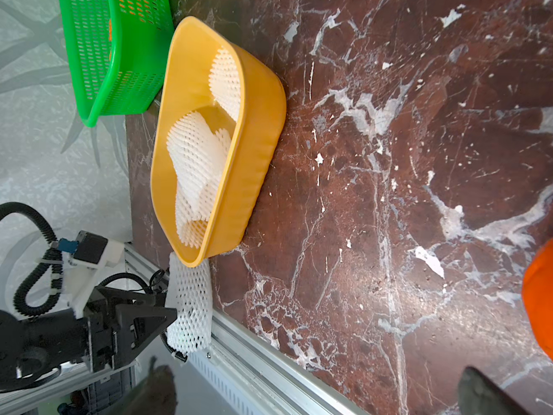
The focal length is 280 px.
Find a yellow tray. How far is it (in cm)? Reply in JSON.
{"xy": [197, 42], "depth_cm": 30.7}
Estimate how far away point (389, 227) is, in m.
0.24
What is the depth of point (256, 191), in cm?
33.0
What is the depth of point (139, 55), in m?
0.40
